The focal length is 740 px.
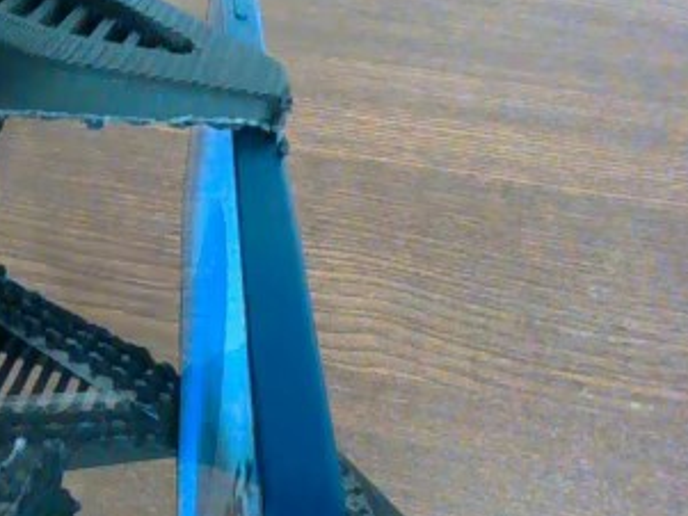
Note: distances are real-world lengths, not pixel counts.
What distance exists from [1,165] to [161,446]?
262 mm

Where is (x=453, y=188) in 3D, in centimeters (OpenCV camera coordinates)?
(5.3, -3.6, 39.0)

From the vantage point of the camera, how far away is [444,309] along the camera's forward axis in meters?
0.37

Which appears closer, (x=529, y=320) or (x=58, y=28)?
(x=58, y=28)

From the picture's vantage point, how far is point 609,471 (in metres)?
0.35

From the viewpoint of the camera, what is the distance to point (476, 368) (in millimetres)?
359

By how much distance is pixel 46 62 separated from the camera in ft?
0.31

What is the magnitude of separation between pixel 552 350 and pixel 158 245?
18.8cm

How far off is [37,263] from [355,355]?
0.16 metres

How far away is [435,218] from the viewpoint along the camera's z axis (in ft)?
1.26

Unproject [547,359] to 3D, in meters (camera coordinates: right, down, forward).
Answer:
(0.089, 0.045, 0.366)

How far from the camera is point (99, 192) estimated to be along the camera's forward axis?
360mm

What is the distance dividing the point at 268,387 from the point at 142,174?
31.2 cm

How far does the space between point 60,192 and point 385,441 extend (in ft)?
0.64

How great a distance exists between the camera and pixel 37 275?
0.34 meters

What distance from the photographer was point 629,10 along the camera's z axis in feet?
1.46

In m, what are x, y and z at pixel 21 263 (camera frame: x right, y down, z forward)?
(-0.156, 0.004, 0.340)

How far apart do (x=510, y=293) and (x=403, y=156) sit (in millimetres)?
85

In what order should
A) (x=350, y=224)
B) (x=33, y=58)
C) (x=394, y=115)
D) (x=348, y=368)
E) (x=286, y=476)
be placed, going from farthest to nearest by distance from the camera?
1. (x=394, y=115)
2. (x=350, y=224)
3. (x=348, y=368)
4. (x=33, y=58)
5. (x=286, y=476)

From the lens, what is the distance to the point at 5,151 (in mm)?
359

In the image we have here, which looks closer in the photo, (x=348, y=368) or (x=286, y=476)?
(x=286, y=476)

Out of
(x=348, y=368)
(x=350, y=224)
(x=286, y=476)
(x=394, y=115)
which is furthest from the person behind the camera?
(x=394, y=115)

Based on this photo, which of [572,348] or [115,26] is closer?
[115,26]
